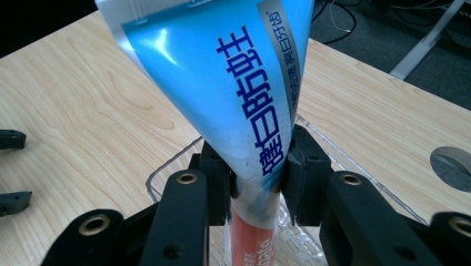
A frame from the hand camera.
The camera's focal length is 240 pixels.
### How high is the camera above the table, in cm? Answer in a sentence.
The camera is at 22.8 cm.

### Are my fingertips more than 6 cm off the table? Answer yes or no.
Yes.

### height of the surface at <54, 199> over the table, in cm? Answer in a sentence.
Its height is 0.0 cm.

